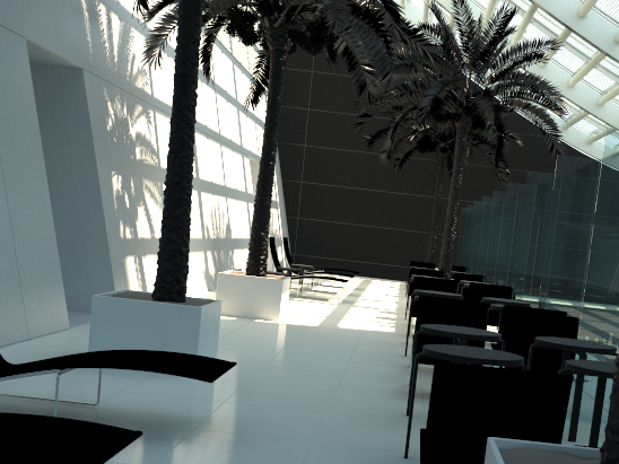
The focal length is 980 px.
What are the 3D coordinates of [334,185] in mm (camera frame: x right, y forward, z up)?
(897, 34328, 1548)

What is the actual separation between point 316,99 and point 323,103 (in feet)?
0.83

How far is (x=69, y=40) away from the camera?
13.4 m

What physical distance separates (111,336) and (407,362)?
3.90 metres

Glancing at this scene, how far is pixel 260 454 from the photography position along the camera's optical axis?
626cm

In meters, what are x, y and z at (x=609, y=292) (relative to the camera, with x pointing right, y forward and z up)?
(2.72, 8.74, -0.54)

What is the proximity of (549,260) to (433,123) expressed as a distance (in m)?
20.3

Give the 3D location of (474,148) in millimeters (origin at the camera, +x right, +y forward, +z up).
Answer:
(5654, 33852, 2836)

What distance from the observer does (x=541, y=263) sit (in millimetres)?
14372

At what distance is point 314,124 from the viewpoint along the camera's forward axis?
113ft

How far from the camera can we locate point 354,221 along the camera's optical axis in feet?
112

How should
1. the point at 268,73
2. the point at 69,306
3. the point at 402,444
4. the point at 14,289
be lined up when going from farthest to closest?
1. the point at 268,73
2. the point at 69,306
3. the point at 14,289
4. the point at 402,444

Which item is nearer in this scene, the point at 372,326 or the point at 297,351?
the point at 297,351

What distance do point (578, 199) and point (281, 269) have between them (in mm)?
11482

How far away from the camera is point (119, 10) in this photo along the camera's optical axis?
16.1 m

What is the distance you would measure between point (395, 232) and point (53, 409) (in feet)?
90.0

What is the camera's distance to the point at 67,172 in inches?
542

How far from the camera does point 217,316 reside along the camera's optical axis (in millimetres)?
9945

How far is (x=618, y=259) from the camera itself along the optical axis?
28.7 ft

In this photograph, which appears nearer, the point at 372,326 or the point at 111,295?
the point at 111,295

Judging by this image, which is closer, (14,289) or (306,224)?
(14,289)

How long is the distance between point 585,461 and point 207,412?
4013 mm

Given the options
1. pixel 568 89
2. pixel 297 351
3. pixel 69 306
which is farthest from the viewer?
pixel 568 89
